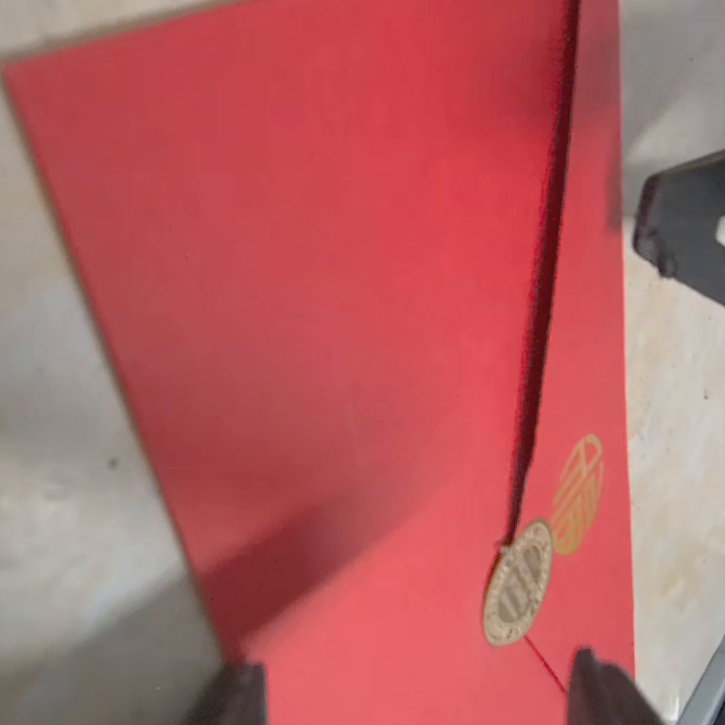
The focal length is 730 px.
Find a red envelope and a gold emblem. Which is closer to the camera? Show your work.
Red envelope: at (326, 164), depth ≈ 8.6 cm
Gold emblem: at (521, 570), depth ≈ 14.8 cm
Depths: 8.6 < 14.8
Answer: red envelope
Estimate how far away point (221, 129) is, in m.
0.07
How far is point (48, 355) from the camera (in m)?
0.07
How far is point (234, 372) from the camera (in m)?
0.08
